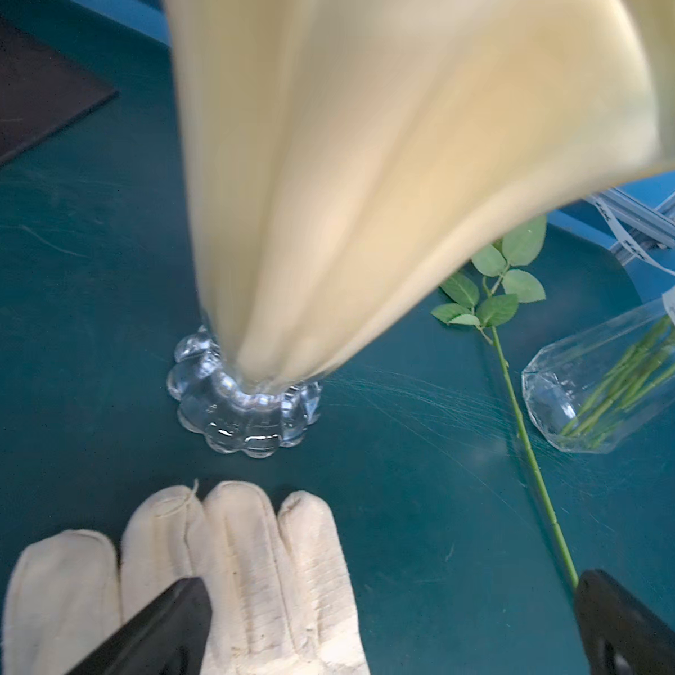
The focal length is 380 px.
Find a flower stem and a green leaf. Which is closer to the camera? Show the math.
Flower stem: pixel (519, 415), depth ~ 34.2 cm
Green leaf: pixel (522, 284), depth ~ 40.4 cm
Comparison: 34.2 < 40.4
Closer to the camera: flower stem
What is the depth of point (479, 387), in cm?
33.7
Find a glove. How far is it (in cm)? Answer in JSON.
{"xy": [268, 561], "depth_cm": 18.4}
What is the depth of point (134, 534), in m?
0.163
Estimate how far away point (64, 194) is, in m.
0.229
